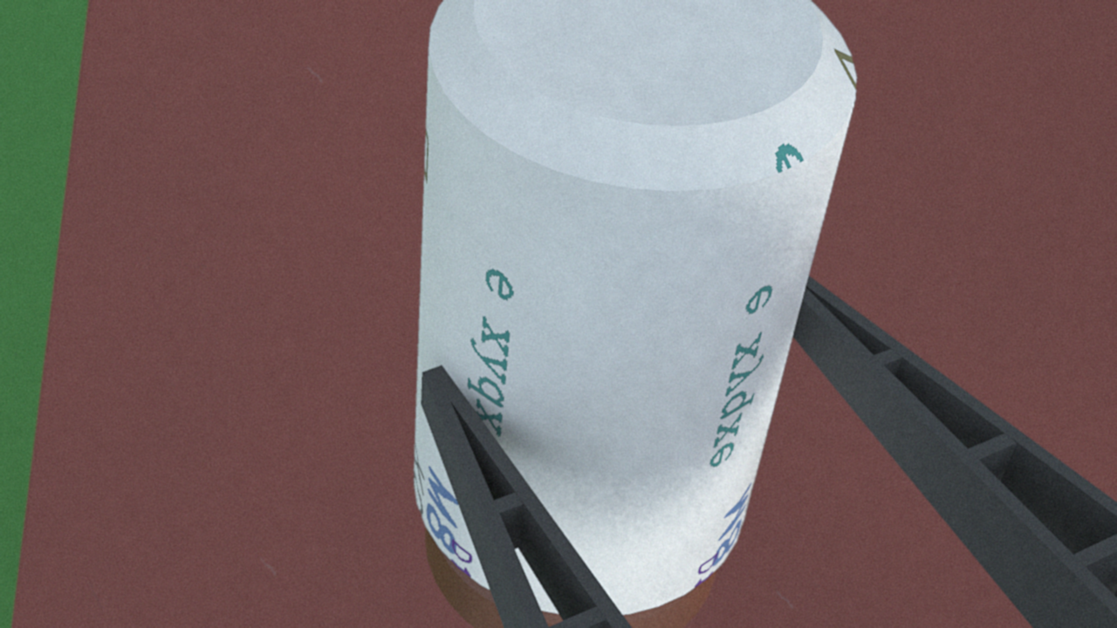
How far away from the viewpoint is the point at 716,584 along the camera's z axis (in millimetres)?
545

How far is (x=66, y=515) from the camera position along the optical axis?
551 millimetres

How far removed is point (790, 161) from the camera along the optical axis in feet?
0.709

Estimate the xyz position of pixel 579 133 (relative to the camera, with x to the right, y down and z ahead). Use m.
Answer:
(0.003, -0.024, 0.211)

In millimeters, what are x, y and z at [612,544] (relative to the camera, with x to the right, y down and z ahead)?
(9, 38, 263)

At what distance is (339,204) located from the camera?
57.0 centimetres

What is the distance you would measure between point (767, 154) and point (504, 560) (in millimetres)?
67

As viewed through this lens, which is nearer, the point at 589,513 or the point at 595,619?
the point at 595,619

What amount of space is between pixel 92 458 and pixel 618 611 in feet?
1.225

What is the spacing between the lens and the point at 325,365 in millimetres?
560

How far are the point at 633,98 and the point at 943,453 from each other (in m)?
0.079

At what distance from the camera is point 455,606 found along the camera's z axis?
296 millimetres

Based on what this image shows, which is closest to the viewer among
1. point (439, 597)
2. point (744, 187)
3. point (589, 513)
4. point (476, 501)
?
point (744, 187)

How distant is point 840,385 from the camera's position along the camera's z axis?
0.269 metres

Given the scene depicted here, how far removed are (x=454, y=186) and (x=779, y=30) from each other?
0.051 metres

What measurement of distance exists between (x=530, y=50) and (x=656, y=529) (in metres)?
0.085

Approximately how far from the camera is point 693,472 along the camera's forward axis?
0.256m

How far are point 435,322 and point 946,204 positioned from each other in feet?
1.167

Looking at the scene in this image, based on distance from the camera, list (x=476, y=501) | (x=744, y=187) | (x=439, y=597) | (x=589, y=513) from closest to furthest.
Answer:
1. (x=744, y=187)
2. (x=476, y=501)
3. (x=589, y=513)
4. (x=439, y=597)

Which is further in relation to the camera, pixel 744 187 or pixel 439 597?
pixel 439 597

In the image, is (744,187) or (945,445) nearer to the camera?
(744,187)

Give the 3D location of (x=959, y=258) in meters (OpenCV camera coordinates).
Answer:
(0.140, -0.019, 0.565)

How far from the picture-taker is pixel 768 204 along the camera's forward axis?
21.9cm
